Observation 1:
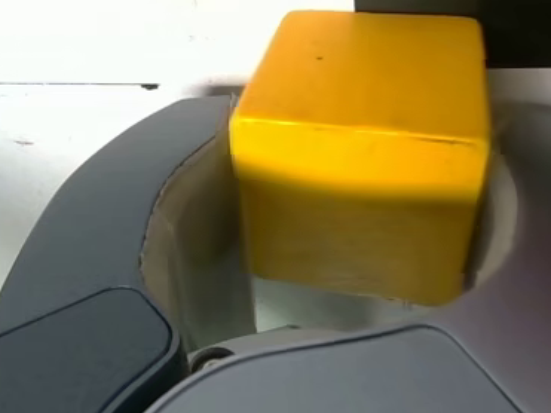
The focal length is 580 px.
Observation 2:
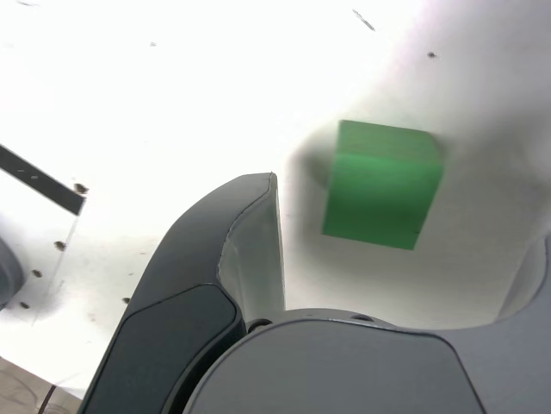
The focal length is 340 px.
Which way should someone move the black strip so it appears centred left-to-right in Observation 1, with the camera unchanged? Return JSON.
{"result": "left"}
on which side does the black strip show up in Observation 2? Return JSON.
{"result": "left"}
